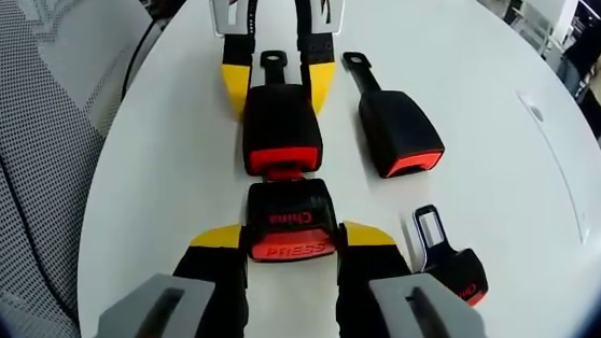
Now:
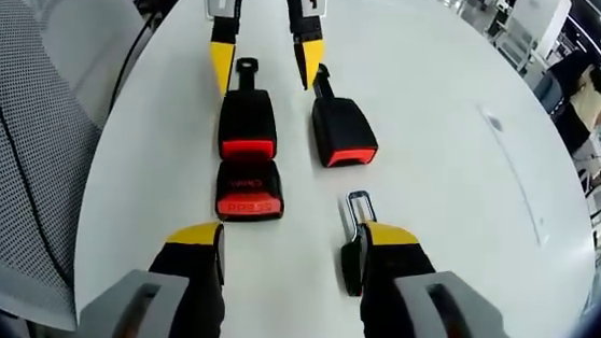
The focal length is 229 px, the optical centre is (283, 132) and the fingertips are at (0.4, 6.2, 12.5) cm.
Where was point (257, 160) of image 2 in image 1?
[299, 177]
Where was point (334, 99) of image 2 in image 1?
[384, 93]
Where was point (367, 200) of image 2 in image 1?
[436, 217]
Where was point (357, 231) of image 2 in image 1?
[427, 255]
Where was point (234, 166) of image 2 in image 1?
[269, 188]
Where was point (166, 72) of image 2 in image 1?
[176, 74]
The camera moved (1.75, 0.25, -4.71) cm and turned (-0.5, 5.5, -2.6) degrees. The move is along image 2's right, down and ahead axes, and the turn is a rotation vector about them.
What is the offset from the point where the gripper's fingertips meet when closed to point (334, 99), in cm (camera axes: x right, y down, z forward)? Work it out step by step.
Match in image 1: (384, 93)
Lens distortion: too large to triangulate
Depth ≈ 23.4 cm
Right of the camera = (x − centre x) × depth ÷ focal length = (334 − 283) × 23.4 ÷ 229 = 5.2 cm
Down from the camera = (y − centre y) × depth ÷ focal length = (99 − 132) × 23.4 ÷ 229 = -3.4 cm
Offset = (right, down, depth) − fingertips = (5.2, -3.4, 23.4) − (0.4, 6.2, 12.5) = (4.8, -9.6, 10.9) cm
Between the fingers? no
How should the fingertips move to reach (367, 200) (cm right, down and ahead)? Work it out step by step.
Match in image 1: (436, 217)
Lens distortion: too large to triangulate
Depth ≈ 18.6 cm
Right of the camera ≈ 7.4 cm
Down from the camera ≈ 6.1 cm
Offset = (right, down, depth) − fingertips = (7.4, 6.1, 18.6) − (0.4, 6.2, 12.5) = (7.0, -0.1, 6.1) cm
Between the fingers? no
